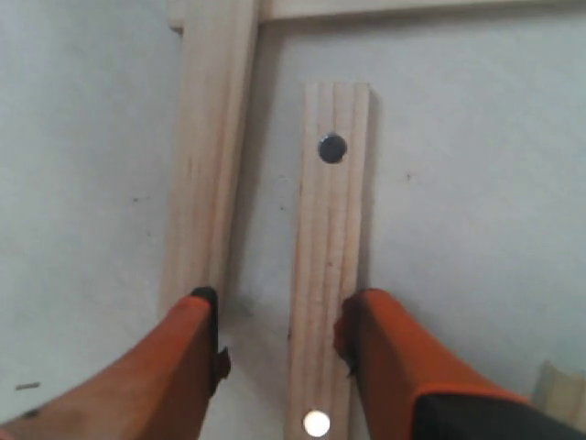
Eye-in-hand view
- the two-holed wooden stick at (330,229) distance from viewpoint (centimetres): 11.9
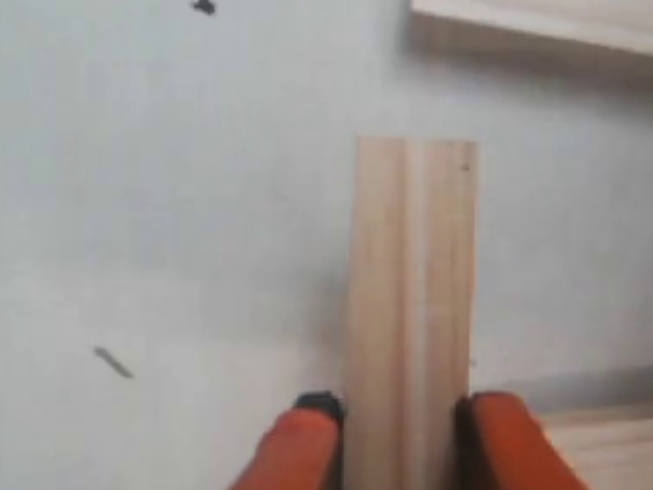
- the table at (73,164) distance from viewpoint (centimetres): 16.0
